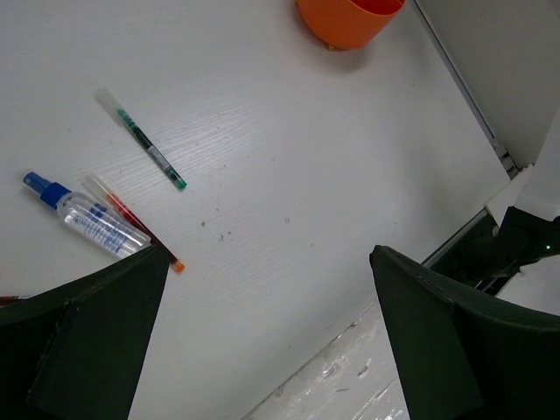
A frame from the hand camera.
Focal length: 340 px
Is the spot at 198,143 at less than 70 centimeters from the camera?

yes

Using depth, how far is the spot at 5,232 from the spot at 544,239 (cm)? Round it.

Around 60 centimeters, point to point.

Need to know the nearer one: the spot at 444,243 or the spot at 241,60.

The closer one is the spot at 241,60.

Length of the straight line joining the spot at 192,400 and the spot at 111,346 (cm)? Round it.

Looks like 30 centimeters.

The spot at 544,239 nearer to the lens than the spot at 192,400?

no

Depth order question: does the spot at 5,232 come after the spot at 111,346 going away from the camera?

yes

